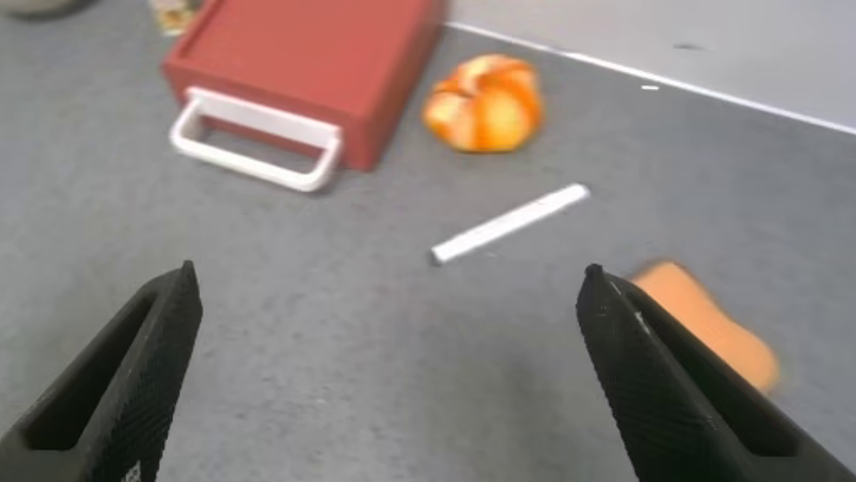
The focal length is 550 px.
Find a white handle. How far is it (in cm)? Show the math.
Location: (210, 103)
Edges: (246, 173), (265, 106)
Apparent size = √((265 − 246)² + (173 − 106)²) = 70 px
Physical size ≈ 6.2 cm
Depth = focal length × physical size ÷ apparent size = 550 × 6.2 ÷ 70 = 48.7 cm
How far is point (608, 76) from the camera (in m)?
0.522
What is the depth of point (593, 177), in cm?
48.1
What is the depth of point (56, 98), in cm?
57.7
